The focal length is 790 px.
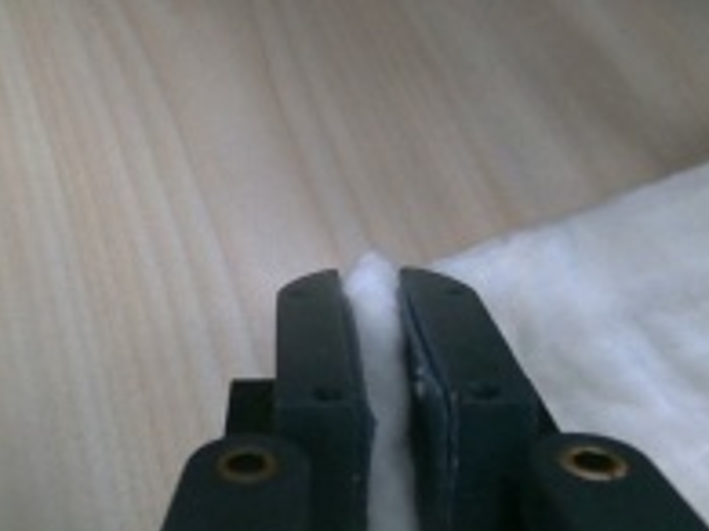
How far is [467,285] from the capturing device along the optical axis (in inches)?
3.88

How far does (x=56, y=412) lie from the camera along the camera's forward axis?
118 millimetres

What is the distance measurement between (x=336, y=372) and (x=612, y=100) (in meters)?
0.080

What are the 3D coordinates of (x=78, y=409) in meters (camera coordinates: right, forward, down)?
(-0.042, 0.118, 0.022)

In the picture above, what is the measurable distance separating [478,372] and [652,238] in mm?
48

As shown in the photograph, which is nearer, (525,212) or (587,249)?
(587,249)

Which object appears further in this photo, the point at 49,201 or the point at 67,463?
the point at 49,201

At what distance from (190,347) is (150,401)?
0.41 inches

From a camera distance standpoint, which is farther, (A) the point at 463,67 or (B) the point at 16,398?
(A) the point at 463,67

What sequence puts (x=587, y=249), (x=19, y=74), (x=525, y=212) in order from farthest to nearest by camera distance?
(x=19, y=74) > (x=525, y=212) > (x=587, y=249)

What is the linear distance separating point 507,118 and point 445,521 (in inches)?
3.10

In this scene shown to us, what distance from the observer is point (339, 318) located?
9.2 centimetres

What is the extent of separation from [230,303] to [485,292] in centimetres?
4.3

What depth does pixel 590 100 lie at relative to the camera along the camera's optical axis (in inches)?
5.35

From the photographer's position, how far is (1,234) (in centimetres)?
13.5

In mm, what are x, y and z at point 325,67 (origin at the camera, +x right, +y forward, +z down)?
(-5, 145, -36)

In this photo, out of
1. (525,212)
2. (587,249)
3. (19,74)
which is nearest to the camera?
(587,249)

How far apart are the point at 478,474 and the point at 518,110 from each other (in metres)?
0.078

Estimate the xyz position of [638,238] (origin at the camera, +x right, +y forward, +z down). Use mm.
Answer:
(40, 115, -4)

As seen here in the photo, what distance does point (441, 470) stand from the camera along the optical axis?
0.253ft

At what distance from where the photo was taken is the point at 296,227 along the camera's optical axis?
13.0cm

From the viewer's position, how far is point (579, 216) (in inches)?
4.96

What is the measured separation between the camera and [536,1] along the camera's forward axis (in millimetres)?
147
